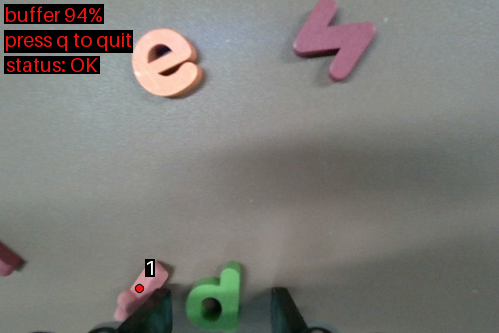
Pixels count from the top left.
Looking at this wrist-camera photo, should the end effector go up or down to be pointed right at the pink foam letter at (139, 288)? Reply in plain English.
Should be up.

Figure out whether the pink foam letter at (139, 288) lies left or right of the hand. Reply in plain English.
I'd say left.

